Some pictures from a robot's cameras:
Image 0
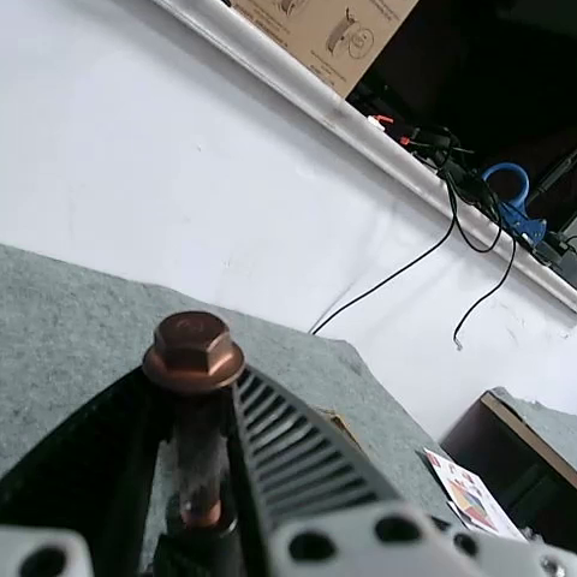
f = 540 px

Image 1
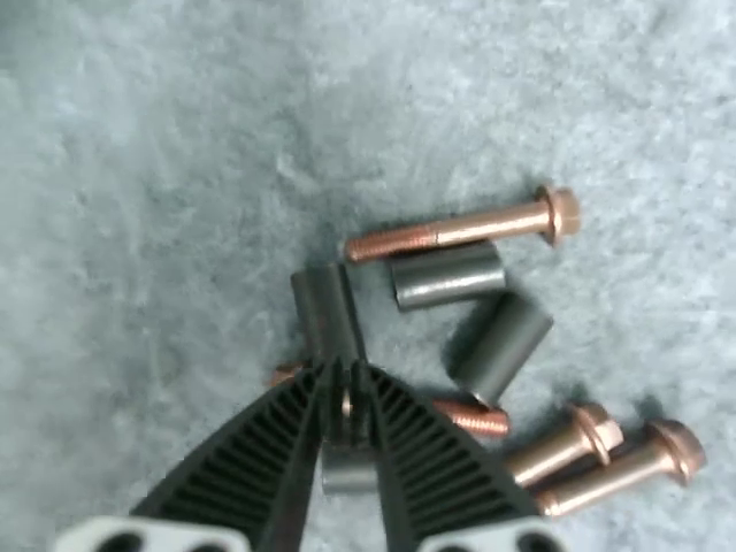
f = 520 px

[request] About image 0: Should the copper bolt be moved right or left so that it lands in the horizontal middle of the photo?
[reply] right
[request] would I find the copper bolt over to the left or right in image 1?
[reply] right
